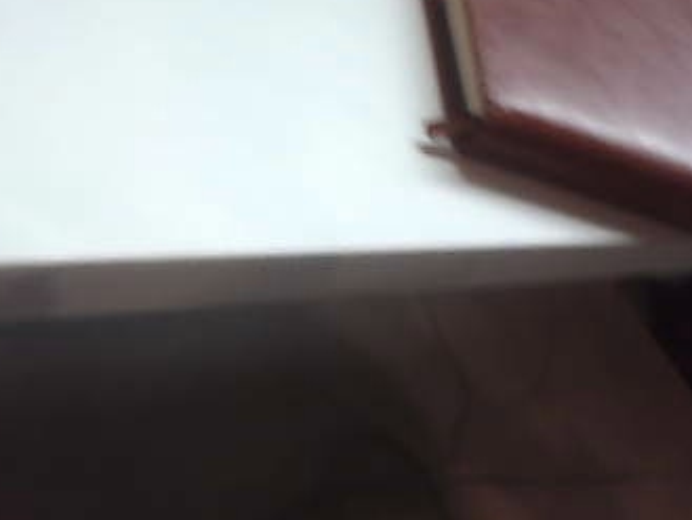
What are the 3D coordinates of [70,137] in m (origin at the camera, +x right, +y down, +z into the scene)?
(-0.063, -0.028, 0.216)

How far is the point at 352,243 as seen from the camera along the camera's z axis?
24.7cm

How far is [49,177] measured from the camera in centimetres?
20.7

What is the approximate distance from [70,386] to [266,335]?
25.7 cm

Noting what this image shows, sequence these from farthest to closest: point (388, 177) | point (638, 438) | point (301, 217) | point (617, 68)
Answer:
1. point (638, 438)
2. point (617, 68)
3. point (388, 177)
4. point (301, 217)

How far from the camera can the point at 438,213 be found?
27.2 cm

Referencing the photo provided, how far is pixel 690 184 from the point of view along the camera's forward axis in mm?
320

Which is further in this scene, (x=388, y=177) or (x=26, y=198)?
(x=388, y=177)

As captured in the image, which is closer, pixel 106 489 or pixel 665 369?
pixel 106 489

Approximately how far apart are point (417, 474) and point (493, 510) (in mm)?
113

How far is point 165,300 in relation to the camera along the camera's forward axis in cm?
22.6

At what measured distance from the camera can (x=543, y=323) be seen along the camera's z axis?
1.441m

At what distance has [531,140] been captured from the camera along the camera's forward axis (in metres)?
0.289

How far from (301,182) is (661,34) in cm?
18.9

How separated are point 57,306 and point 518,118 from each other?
0.147 meters

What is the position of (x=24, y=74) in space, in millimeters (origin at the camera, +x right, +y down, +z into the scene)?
(-75, -43, 219)

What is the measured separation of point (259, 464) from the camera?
3.484 ft

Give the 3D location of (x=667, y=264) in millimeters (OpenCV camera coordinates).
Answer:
(115, 1, 346)

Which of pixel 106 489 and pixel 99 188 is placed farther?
pixel 106 489

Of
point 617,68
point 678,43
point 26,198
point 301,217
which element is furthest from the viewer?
point 678,43

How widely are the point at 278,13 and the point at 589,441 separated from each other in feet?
3.850

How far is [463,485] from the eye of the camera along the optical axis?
3.919 feet
